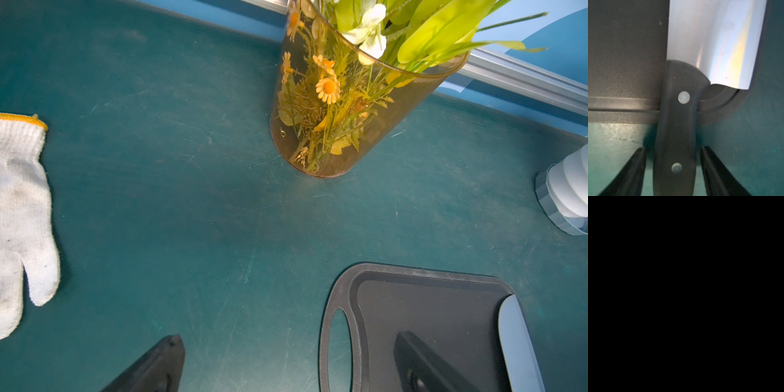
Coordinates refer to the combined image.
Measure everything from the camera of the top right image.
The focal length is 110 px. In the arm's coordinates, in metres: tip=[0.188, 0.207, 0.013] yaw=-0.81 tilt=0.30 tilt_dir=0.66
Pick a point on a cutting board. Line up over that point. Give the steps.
Cutting board: pixel (590, 51)
Going straight down, the gripper lands at: (671, 158)
Error right in the picture ~ -0.061 m
Error up in the picture ~ 0.083 m
Picture right, in the arm's axes = (cos(yaw), sin(yaw)) = (cos(-0.81), sin(-0.81)) = (0.689, -0.724)
Picture up, in the arm's axes = (-sin(yaw), cos(yaw)) = (0.724, 0.689)
Move = error right * picture right + error up * picture up = -0.061 * (0.689, -0.724) + 0.083 * (0.724, 0.689) = (0.018, 0.101) m
New position = tip + move = (0.188, 0.207) + (0.018, 0.101) = (0.206, 0.308) m
Distance to move = sqrt(0.018**2 + 0.101**2) = 0.103 m
Lined up before the move (within 0.02 m)? 0.103 >= 0.02, so no
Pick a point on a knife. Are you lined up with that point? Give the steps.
Knife: pixel (714, 42)
Going straight down, the gripper lands at: (671, 158)
Error right in the picture ~ 0.030 m
Error up in the picture ~ 0.086 m
Picture right, in the arm's axes = (cos(yaw), sin(yaw)) = (cos(-0.81), sin(-0.81)) = (0.689, -0.724)
Picture up, in the arm's axes = (-sin(yaw), cos(yaw)) = (0.724, 0.689)
Move = error right * picture right + error up * picture up = 0.030 * (0.689, -0.724) + 0.086 * (0.724, 0.689) = (0.083, 0.038) m
New position = tip + move = (0.188, 0.207) + (0.083, 0.038) = (0.271, 0.245) m
Distance to move = sqrt(0.083**2 + 0.038**2) = 0.091 m
Lined up (within 0.02 m)? 0.091 >= 0.02, so no
